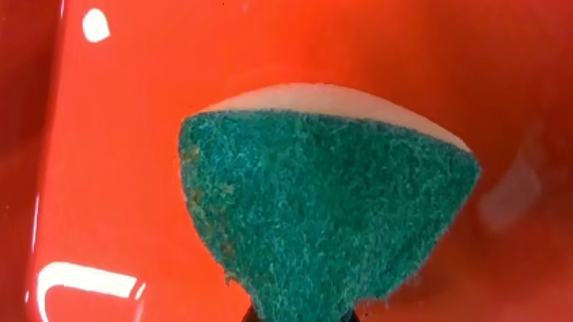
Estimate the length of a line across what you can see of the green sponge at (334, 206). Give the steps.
True size ≈ 3.9 cm
Edges: (252, 112), (401, 283)
Size in the image = √((401 − 252)² + (283 − 112)²) = 227 px
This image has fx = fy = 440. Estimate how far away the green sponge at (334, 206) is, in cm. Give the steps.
Depth = focal length × true size / size in the image = 440 × 3.9 / 227 = 7.6 cm
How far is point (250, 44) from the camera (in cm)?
11.9
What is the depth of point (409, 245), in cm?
7.6
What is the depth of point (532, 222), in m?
0.136
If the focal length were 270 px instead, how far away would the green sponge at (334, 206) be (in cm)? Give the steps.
Depth = focal length × true size / size in the image = 270 × 3.9 / 227 = 4.6 cm
